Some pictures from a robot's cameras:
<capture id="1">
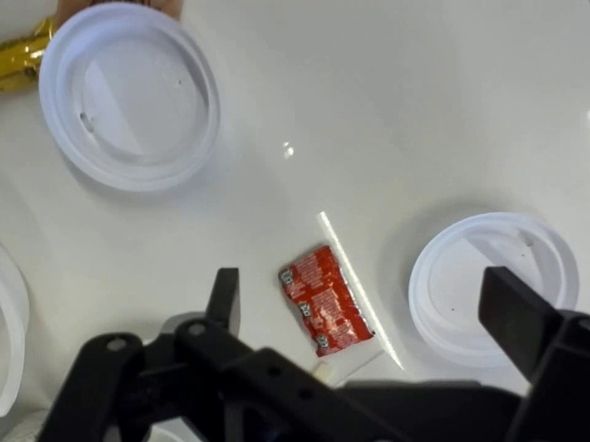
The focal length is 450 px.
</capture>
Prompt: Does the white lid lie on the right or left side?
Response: Left

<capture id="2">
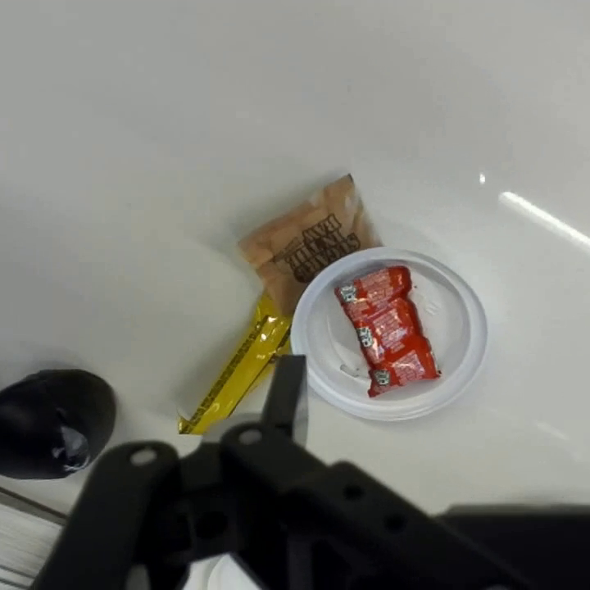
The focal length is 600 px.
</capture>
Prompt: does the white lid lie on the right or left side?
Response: Right

